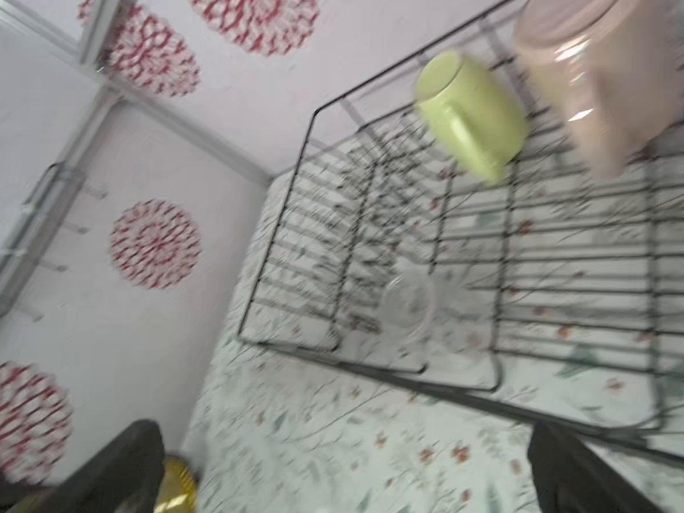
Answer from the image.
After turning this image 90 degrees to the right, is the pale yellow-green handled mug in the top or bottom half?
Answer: bottom
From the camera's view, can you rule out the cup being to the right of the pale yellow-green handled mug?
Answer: no
